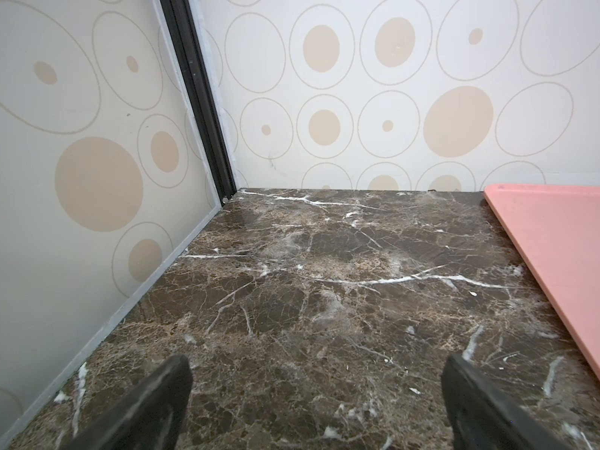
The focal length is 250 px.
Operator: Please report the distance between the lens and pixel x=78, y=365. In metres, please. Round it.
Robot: ~0.24 m
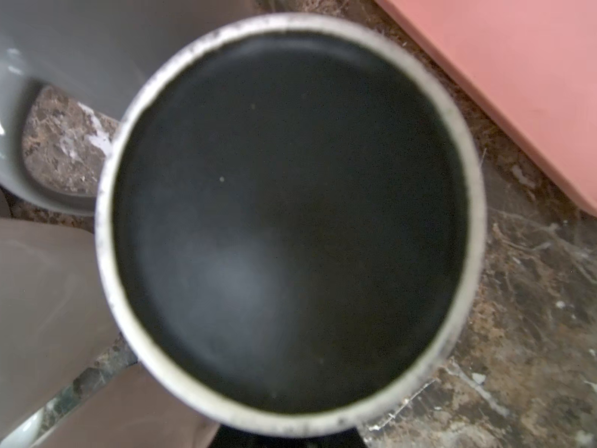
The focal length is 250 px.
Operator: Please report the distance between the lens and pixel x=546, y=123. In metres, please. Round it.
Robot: ~0.14 m
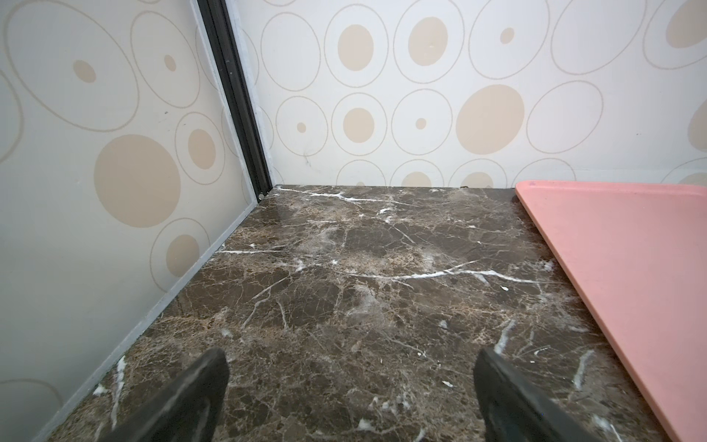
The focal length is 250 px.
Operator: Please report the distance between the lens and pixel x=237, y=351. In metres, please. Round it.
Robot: ~0.22 m
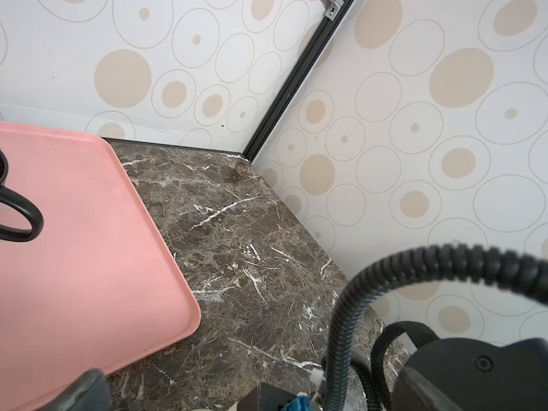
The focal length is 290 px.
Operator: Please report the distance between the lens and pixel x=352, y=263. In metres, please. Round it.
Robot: ~0.77 m
